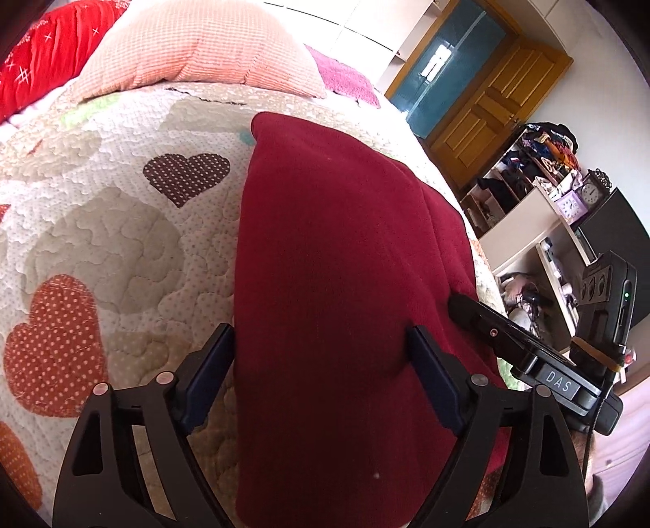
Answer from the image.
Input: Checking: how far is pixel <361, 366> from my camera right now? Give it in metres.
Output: 0.102 m
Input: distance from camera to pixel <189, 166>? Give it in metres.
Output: 0.182 m
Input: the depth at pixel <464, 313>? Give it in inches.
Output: 5.6 in
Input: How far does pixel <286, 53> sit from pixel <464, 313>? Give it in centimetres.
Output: 41.1 cm
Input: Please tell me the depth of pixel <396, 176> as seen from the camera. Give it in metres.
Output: 0.183 m
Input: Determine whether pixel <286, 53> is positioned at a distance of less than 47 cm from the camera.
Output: Yes
